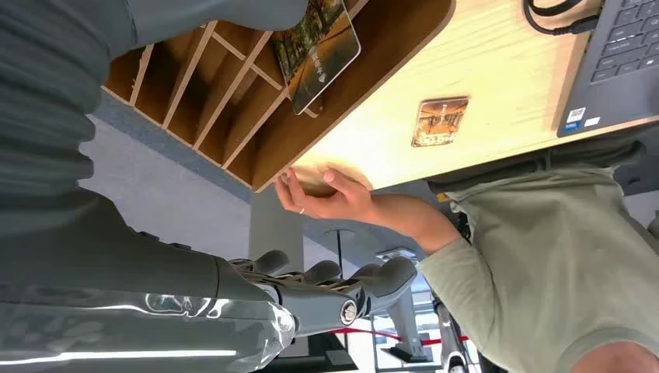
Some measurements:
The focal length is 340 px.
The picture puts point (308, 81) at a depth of 17.6cm.
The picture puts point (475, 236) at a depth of 78.2cm.
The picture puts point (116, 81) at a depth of 22.9cm.
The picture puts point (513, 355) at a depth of 63.0cm.
